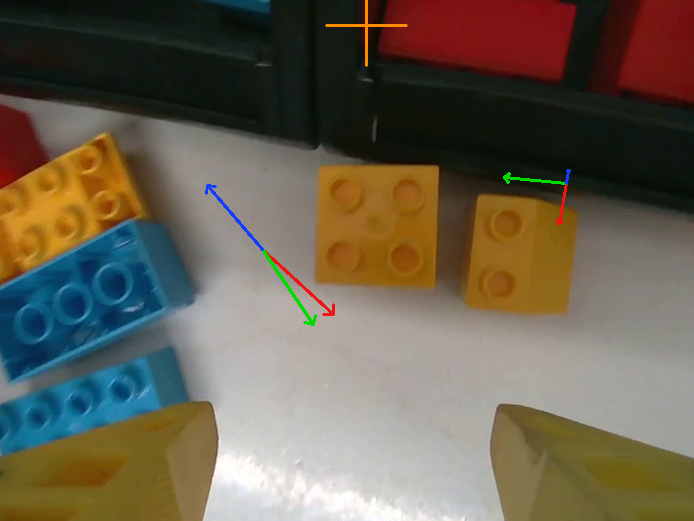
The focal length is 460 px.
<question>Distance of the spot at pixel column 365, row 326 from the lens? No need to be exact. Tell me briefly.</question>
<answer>Around 159 millimeters.</answer>
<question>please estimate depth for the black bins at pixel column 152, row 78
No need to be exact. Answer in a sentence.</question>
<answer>Its depth is about 130 millimeters.</answer>
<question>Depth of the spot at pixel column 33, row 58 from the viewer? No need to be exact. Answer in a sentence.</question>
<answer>It's about 135 millimeters away.</answer>
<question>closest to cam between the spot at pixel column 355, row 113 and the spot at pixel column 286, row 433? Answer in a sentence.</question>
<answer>The closer one is the spot at pixel column 355, row 113.</answer>
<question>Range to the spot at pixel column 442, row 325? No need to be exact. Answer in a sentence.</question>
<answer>It's about 155 millimeters away.</answer>
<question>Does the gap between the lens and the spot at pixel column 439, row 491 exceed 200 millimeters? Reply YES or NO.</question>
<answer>NO.</answer>
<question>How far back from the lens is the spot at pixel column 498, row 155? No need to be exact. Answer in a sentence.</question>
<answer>I'd estimate 120 millimeters.</answer>
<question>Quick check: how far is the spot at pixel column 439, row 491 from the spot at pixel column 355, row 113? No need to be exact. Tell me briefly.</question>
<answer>Estimated: 125 millimeters.</answer>
